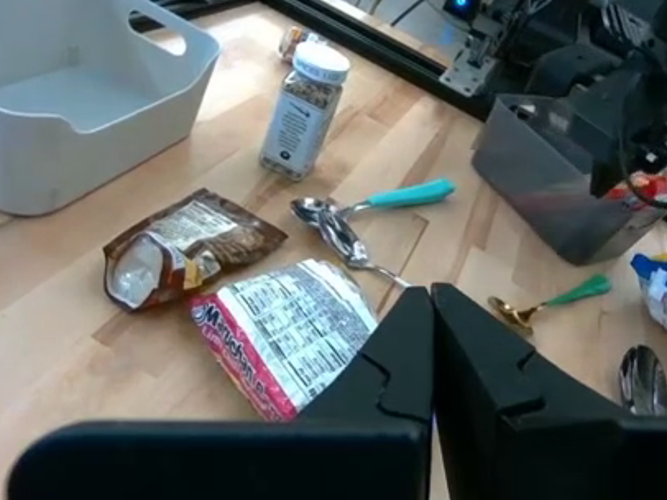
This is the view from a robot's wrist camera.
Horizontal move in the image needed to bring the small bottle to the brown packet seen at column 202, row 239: left.
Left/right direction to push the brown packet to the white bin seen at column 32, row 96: left.
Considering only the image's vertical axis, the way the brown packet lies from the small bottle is down.
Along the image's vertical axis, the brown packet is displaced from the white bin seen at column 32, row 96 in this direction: down.
